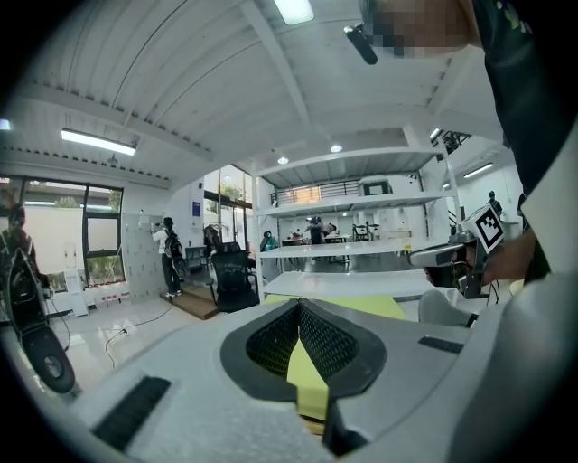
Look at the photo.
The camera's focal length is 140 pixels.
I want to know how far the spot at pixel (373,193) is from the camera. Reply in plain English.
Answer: Looks like 1.16 meters.
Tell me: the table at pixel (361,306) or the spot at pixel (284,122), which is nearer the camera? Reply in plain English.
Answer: The nearer one is the table at pixel (361,306).
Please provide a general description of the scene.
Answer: The photo shows a bright indoor workspace with a white ceiling, strip lights and large windows, seen through a wide-angle lens. A gripper fills the foreground, with a white shelving unit, a dark office chair and several humanoid figures or people beyond it. A person with a blurred face leans in at the upper right, near a handheld device bearing a black-and-white square marker.
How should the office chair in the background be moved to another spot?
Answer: It should be pushed or pulled gently by its backrest, keeping clear of the shelving and the cable on the floor.
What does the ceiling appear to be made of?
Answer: The ceiling appears to be made of white-painted corrugated metal panels.
